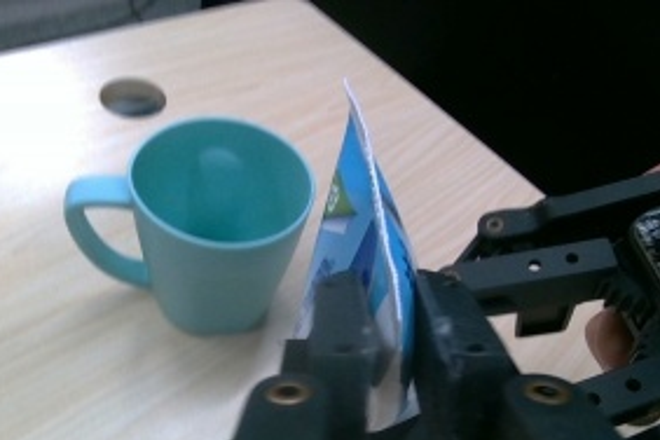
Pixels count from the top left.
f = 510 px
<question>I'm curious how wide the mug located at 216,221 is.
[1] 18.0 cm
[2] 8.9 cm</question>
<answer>[2] 8.9 cm</answer>
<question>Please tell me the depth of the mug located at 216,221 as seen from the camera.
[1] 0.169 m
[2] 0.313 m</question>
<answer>[2] 0.313 m</answer>
